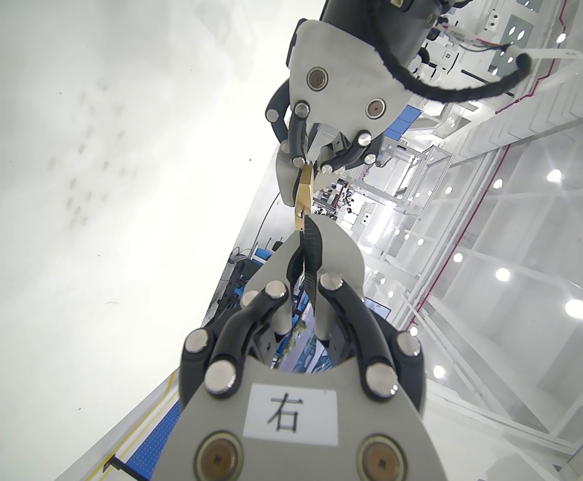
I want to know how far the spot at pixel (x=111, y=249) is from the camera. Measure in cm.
Its depth is about 22.4 cm.

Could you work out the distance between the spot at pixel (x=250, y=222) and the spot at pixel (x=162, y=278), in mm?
~2359 mm

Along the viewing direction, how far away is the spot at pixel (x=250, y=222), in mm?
The camera is 2658 mm from the spot at pixel (x=250, y=222).

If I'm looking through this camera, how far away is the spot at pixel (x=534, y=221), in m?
Approximately 4.243 m.

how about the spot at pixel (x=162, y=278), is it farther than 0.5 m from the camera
no

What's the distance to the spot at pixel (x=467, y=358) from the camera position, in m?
Depth: 4.477 m.

